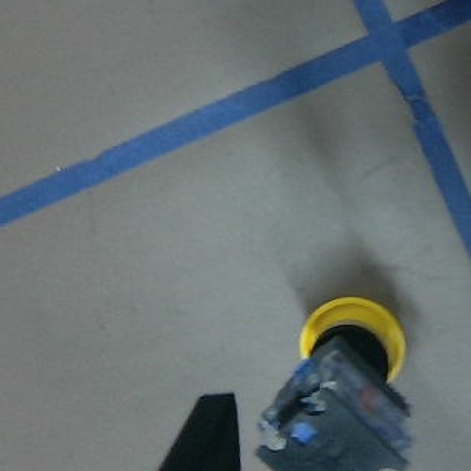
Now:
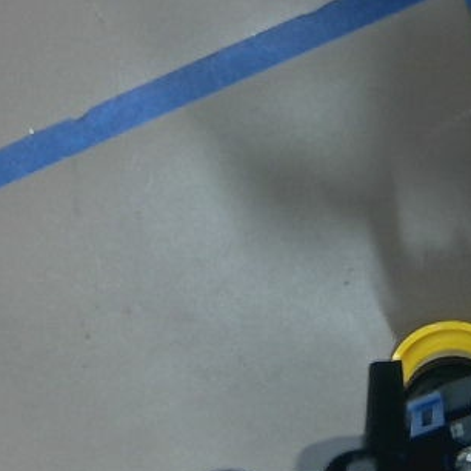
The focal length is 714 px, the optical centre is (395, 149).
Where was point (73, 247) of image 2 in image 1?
[91, 258]
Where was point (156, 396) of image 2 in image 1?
[155, 374]
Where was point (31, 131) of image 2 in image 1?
[59, 171]
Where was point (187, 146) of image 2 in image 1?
[176, 182]
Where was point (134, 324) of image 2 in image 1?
[138, 318]
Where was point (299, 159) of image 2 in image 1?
[262, 192]
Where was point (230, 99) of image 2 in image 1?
[208, 146]
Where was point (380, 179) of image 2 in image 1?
[325, 208]
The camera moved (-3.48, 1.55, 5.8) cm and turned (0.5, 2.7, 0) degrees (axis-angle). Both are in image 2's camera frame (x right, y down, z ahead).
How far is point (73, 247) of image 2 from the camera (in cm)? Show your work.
In image 1: (91, 258)
Lens distortion: small
Corrected for the turn = (91, 258) rotated by (-0.5, -2.7, 0) degrees = (50, 267)
Shift in x = 50 - 73 = -23 px
Pixels from centre = 50 - 395 = -345 px
Depth = (focal length * move right - pixels from centre * move ahead) / shift = (714 * (-3.48) - (-345) * 5.8) / (-23) = (-2484.72 - (-2001)) / (-23) = -483.72 / (-23) = 21.0 cm
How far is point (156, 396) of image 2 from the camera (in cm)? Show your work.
In image 1: (155, 374)
Lens distortion: small
Corrected for the turn = (155, 374) rotated by (-0.5, -2.7, 0) degrees = (116, 385)
Shift in x = 116 - 156 = -40 px
Pixels from centre = 116 - 395 = -279 px
Depth = (focal length * move right - pixels from centre * move ahead) / shift = (714 * (-3.48) - (-279) * 5.8) / (-40) = (-2484.72 - (-1618.2)) / (-40) = -866.52 / (-40) = 21.7 cm
